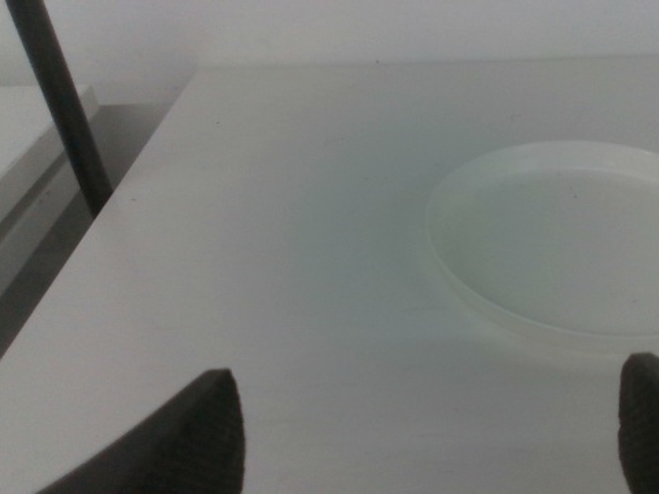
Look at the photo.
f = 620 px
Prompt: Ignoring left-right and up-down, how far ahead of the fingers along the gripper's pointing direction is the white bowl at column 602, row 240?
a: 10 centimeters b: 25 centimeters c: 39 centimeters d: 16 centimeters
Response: b

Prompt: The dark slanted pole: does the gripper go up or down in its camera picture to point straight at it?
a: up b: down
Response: a

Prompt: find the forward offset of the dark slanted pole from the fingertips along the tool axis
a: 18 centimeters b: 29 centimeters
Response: b

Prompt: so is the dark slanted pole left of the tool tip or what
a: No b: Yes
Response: b

